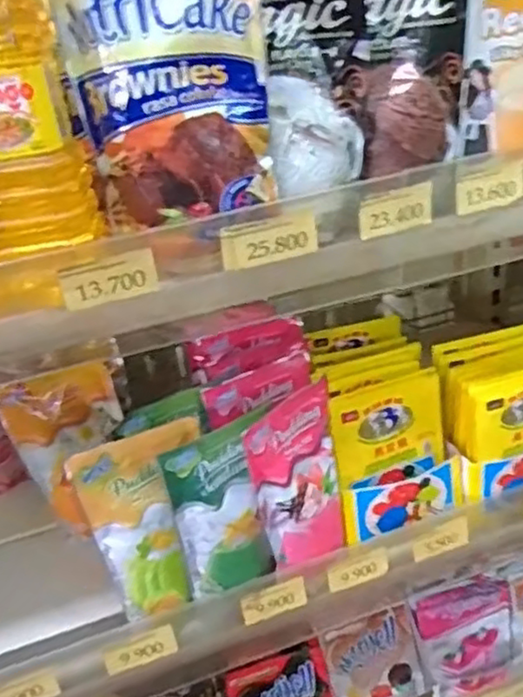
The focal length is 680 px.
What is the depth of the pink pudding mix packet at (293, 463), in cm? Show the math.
Edges: (284, 399), (304, 565)
Actual span ≈ 12.9 cm
Apparent span = sqrt((304 - 284)^2 + (565 - 399)^2) = 167 px
Depth = focal length * actual span / apparent span = 680 * 12.9 / 167 = 52.5 cm
